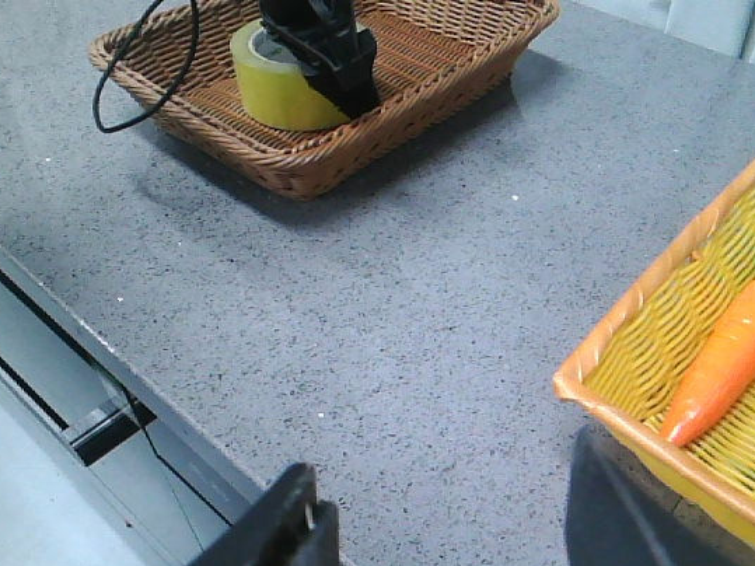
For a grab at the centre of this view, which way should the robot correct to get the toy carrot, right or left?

right

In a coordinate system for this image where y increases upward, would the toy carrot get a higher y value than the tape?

no

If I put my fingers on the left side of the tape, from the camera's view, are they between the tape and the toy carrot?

no

